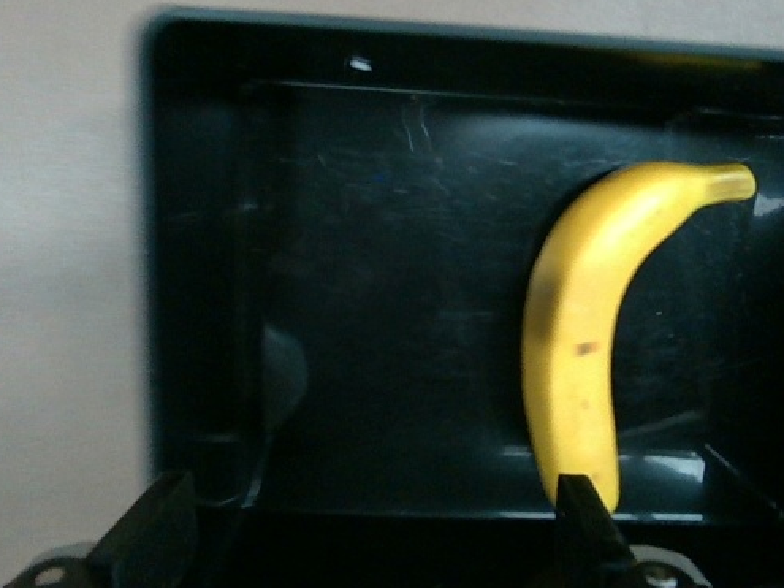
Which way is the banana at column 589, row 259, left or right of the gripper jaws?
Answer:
right
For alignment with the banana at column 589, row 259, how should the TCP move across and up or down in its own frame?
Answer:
8.7 cm to the right, 6.0 cm up
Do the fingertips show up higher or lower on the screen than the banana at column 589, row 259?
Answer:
lower
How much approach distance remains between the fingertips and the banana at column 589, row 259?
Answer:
11.0 cm
